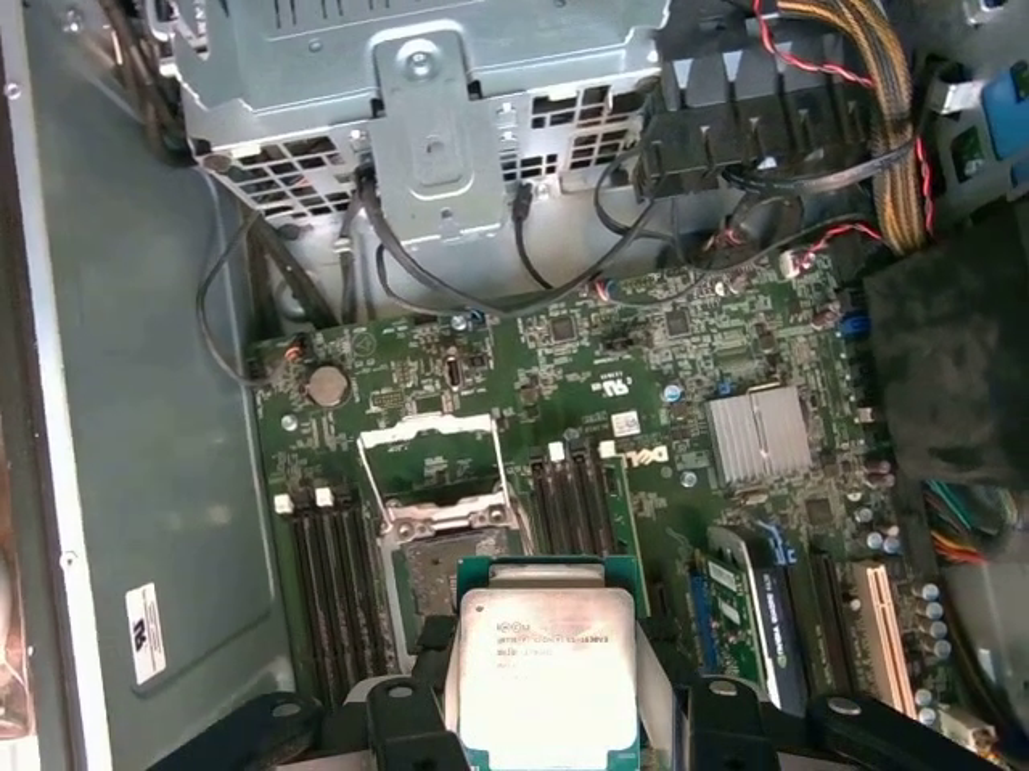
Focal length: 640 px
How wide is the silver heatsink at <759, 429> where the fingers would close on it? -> 4.5 cm
